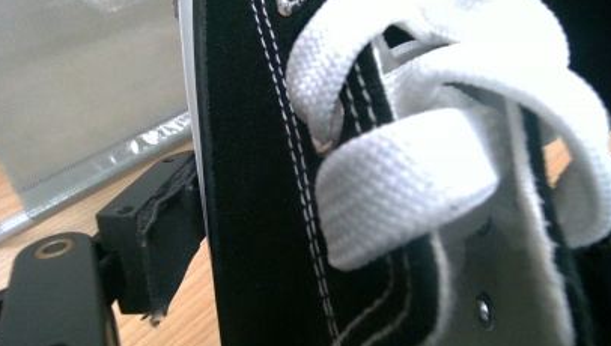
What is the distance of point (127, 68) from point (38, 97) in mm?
71

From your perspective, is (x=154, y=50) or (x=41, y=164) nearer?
(x=41, y=164)

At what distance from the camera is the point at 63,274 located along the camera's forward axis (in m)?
0.06

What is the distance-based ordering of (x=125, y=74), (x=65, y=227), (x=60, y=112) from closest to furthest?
(x=65, y=227), (x=60, y=112), (x=125, y=74)

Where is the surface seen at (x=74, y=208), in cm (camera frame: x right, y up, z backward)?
(-17.8, -2.7, -25.2)

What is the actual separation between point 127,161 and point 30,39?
13.5 centimetres

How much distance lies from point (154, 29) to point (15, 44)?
0.354 ft

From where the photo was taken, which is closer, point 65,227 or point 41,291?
point 41,291

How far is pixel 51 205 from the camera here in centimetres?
24.3

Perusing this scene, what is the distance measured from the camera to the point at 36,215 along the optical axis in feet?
0.78

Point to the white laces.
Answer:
[443, 145]

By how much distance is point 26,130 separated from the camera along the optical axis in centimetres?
25.7

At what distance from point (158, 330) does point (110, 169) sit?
0.13 metres

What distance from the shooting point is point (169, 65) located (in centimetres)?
30.4

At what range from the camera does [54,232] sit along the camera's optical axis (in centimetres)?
24.3

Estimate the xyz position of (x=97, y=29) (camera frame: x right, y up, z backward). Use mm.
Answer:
(-188, 130, -296)

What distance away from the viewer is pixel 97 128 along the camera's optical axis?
0.890ft

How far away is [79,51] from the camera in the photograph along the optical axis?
286mm
